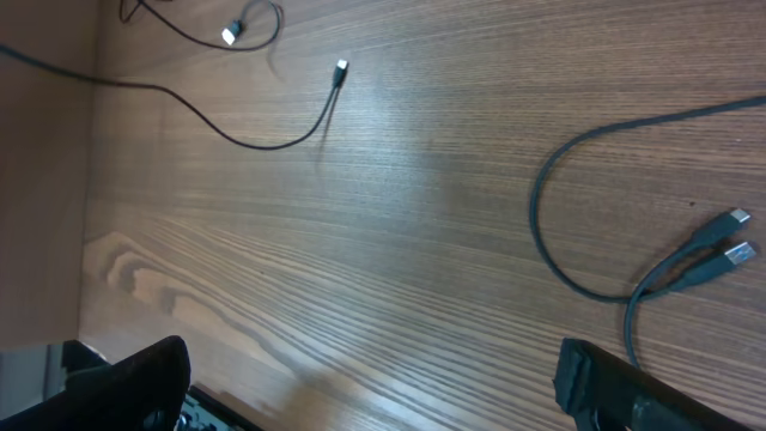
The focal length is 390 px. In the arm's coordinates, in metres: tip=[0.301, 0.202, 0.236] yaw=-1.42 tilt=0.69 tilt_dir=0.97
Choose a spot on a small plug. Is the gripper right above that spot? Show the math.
Small plug: at (727, 259)
Spot straight below the gripper: (542, 267)
Offset right in the image ≈ 0.109 m
Offset up in the image ≈ 0.013 m
Image right, in the arm's axes = (cos(yaw), sin(yaw)) = (cos(-1.42), sin(-1.42)) = (0.150, -0.989)
Image up, in the arm's axes = (-sin(yaw), cos(yaw)) = (0.989, 0.150)
Move = offset right × image right + offset up × image up = 0.109 × (0.150, -0.989) + 0.013 × (0.989, 0.150) = (0.029, -0.106) m
Goal = tip + move = (0.301, 0.202) + (0.029, -0.106) = (0.330, 0.096) m
Length of the move = √(0.029² + (-0.106)²) = 0.110 m
Lined up (within 0.02 m)? 0.110 ≥ 0.02, so no
